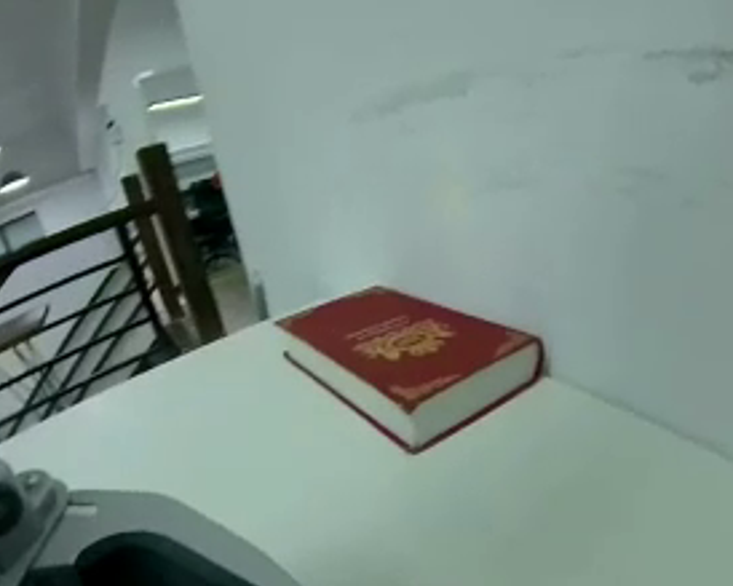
**Question:** closest to cam between the red book at <410, 362> and the spot at <635, 175>?
**Answer:** spot at <635, 175>

**Question:** depth from camera for the spot at <440, 153>
Use cm.
**Answer:** 45.2

**Question:** depth from camera for the spot at <547, 89>
Use cm.
**Answer:** 33.5

